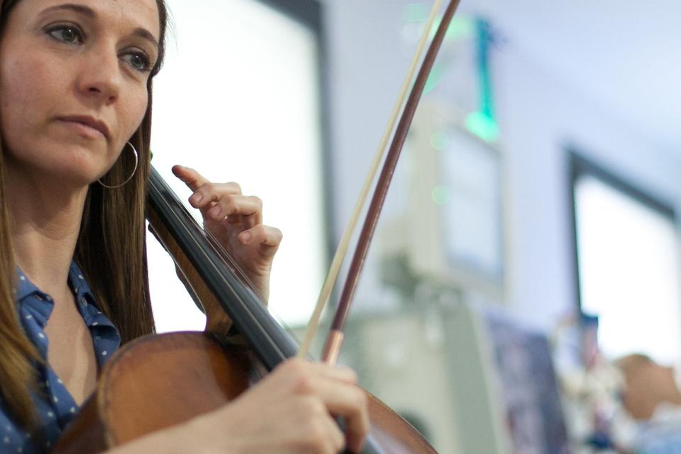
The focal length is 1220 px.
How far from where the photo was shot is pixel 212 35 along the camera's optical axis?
10.3 feet

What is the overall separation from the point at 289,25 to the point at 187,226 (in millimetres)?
2400

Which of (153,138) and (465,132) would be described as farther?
(465,132)

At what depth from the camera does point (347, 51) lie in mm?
3739

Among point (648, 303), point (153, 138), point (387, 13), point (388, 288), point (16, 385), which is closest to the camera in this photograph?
point (16, 385)

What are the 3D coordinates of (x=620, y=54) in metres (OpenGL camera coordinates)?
(1.11, 0.68, -4.86)

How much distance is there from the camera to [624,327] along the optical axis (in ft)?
17.2

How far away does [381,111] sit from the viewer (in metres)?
3.83

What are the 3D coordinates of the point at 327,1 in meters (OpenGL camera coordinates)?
(-0.04, 0.66, -3.68)

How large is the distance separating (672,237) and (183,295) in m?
3.69

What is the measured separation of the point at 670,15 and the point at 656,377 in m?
1.36

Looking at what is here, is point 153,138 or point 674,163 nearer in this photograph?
point 153,138

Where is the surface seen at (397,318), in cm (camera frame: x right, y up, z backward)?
(15, -23, -310)

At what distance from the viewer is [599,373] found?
3.50 meters

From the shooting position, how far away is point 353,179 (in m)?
3.61

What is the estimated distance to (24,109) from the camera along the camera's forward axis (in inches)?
40.1

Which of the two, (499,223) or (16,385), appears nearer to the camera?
(16,385)

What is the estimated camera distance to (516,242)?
443 cm

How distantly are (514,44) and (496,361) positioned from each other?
6.46 ft

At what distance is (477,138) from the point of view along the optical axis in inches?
136

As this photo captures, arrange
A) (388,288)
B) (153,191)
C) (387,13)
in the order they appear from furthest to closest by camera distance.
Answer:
(387,13)
(388,288)
(153,191)

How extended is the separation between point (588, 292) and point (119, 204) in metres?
4.04

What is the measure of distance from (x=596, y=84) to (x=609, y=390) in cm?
202
